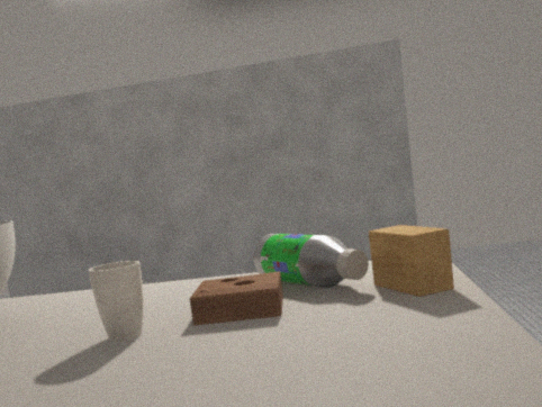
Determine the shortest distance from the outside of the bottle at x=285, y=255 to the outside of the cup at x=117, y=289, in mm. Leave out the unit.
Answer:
170
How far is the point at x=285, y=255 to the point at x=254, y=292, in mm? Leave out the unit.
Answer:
116
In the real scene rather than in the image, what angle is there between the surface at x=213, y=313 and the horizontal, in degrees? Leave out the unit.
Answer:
90
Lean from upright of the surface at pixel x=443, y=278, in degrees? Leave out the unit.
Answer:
0
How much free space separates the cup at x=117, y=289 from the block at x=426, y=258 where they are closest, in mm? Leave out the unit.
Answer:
231
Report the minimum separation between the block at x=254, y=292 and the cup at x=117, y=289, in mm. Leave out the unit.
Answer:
41
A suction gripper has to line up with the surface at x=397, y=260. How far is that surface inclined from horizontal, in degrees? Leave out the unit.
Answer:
90
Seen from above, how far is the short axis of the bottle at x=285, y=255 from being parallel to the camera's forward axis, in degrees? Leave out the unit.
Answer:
55
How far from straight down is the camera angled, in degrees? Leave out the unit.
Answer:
86
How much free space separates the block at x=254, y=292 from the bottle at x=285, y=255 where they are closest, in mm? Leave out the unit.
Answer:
23
